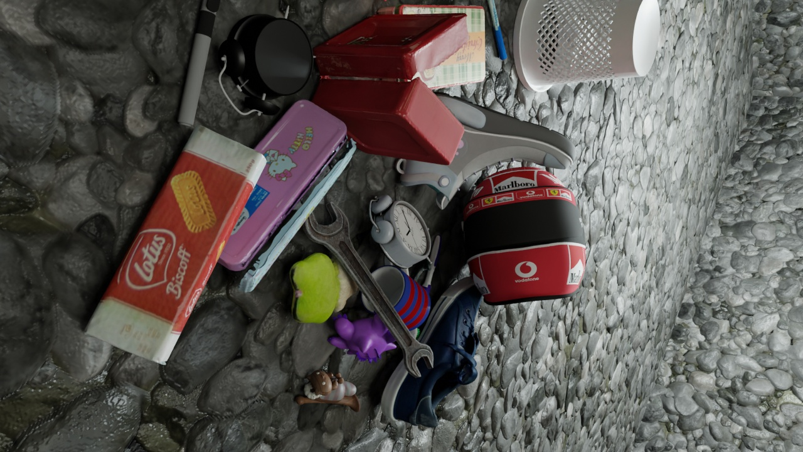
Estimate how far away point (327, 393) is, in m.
0.768
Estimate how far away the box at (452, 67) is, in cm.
82.3
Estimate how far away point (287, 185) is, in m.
0.613
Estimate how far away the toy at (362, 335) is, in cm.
79.2
